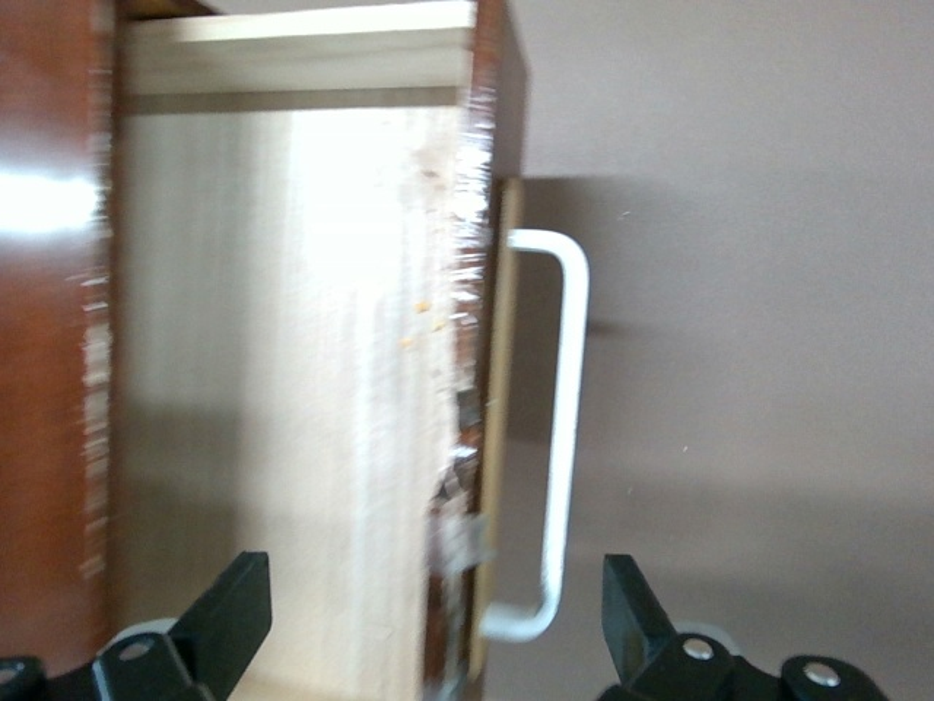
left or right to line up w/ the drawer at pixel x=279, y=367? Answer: left
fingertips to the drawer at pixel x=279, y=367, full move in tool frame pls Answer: 8.8 cm to the left; 4.6 cm up; 12.8 cm forward
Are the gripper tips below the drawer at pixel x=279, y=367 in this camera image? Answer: yes
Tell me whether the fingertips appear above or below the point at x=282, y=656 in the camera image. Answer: above
